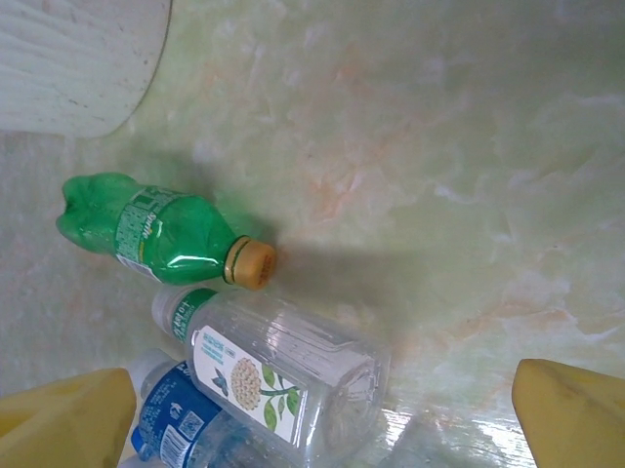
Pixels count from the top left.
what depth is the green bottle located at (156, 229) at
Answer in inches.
9.1 in.
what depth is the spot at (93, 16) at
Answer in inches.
10.0 in.
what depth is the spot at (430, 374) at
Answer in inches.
7.7 in.
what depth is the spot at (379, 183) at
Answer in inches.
8.1 in.
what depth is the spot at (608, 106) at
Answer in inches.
5.9 in.
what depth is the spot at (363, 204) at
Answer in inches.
8.4 in.
